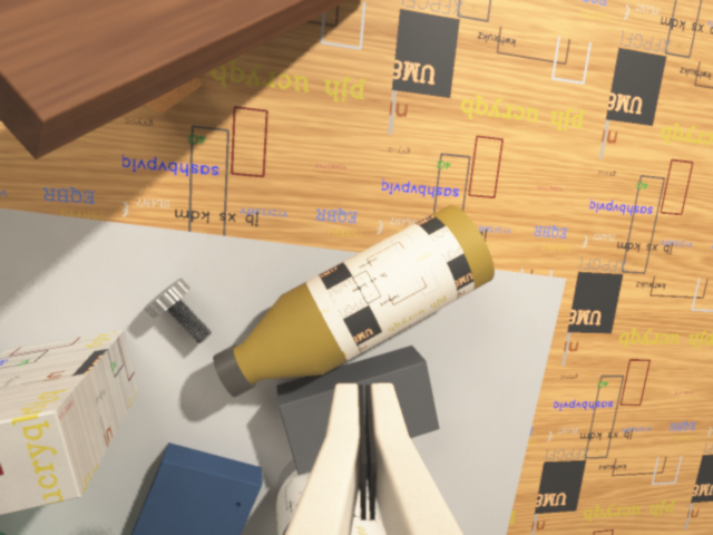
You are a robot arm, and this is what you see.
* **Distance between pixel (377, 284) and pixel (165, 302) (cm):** 12.6 cm
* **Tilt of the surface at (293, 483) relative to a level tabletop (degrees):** 90°
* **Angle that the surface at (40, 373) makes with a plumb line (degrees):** 0°
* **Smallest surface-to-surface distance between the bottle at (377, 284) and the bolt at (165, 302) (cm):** 1.1 cm
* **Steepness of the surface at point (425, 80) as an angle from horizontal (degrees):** 0°
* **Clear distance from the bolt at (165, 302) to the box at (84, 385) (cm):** 2.4 cm
